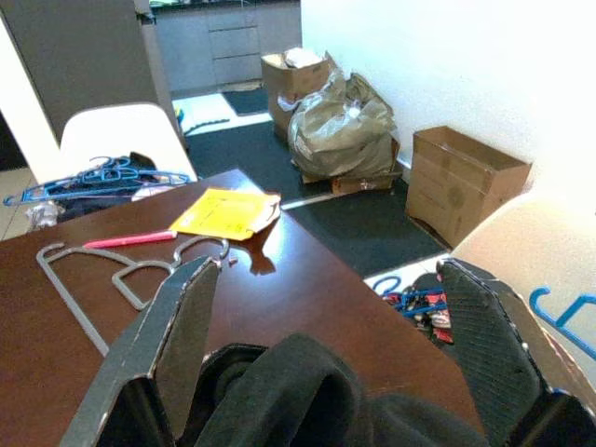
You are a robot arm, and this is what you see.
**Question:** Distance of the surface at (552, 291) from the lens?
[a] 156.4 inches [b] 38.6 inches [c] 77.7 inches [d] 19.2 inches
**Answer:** [d] 19.2 inches

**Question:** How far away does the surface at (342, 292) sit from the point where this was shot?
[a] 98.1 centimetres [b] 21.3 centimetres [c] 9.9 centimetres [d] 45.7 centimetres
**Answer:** [d] 45.7 centimetres

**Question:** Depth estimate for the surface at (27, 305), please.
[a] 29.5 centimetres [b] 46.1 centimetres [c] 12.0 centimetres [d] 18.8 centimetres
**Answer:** [b] 46.1 centimetres

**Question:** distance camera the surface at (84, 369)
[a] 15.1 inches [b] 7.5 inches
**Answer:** [a] 15.1 inches

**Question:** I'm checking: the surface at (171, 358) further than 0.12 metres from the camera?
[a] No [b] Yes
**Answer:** [a] No

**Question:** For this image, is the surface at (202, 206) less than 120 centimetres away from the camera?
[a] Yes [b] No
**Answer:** [a] Yes

